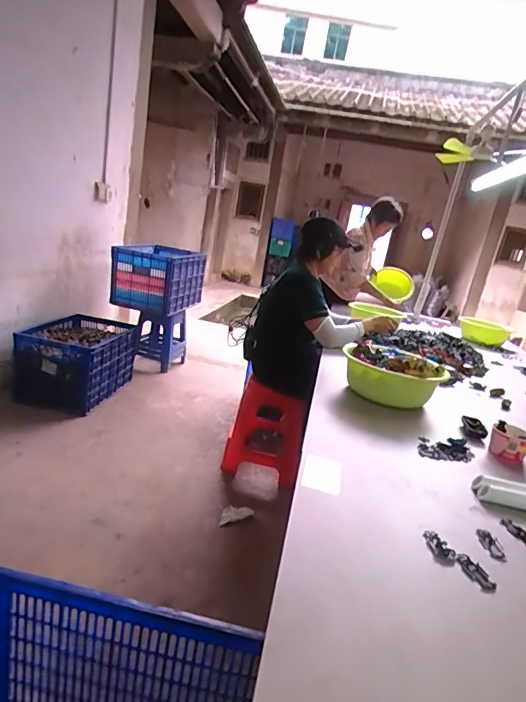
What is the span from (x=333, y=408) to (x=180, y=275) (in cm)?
193.2

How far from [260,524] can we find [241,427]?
1.810ft

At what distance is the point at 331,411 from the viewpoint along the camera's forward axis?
117.1 centimetres

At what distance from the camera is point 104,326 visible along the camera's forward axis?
2.75m

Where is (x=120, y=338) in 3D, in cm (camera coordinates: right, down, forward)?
(-80.7, -7.0, 245.5)

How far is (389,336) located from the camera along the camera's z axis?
203.4 centimetres

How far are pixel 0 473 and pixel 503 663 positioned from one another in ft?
5.99

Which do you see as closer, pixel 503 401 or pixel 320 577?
pixel 320 577

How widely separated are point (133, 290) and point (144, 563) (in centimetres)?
177.2

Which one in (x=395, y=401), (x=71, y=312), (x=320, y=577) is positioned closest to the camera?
(x=320, y=577)

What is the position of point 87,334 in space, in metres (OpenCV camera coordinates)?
(-1.099, -0.102, 2.710)

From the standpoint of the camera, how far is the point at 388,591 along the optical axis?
0.59 m

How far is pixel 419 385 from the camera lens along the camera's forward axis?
1.23 m

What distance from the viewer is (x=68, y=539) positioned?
147.5cm

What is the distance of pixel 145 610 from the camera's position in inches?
33.55

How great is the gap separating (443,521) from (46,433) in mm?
1877

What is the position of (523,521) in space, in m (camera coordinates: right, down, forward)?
(0.484, 0.318, 0.806)

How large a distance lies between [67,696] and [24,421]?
171.8cm

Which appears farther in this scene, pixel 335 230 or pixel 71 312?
pixel 71 312

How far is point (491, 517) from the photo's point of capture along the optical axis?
0.81 meters

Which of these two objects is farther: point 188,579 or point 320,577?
point 188,579

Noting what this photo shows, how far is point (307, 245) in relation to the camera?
1877 mm

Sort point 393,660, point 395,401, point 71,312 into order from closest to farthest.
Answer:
point 393,660 < point 395,401 < point 71,312
